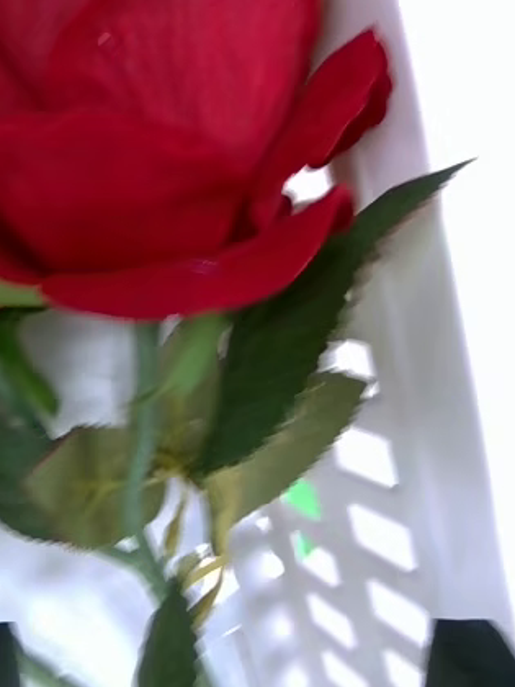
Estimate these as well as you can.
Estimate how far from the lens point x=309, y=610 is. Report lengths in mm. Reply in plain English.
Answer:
Point x=309, y=610 is at a depth of 233 mm.
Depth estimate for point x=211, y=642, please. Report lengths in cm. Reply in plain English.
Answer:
Point x=211, y=642 appears at a camera distance of 22.7 cm.
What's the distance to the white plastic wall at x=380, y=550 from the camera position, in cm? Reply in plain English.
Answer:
Measured from the camera, the white plastic wall at x=380, y=550 is 18.4 cm away.
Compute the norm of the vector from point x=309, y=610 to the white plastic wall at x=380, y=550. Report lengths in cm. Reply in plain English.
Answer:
In the real scene, point x=309, y=610 and the white plastic wall at x=380, y=550 are separated by 6.3 cm, point to point.
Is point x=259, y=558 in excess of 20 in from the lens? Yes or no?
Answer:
no
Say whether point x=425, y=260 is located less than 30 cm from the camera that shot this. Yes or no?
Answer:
yes
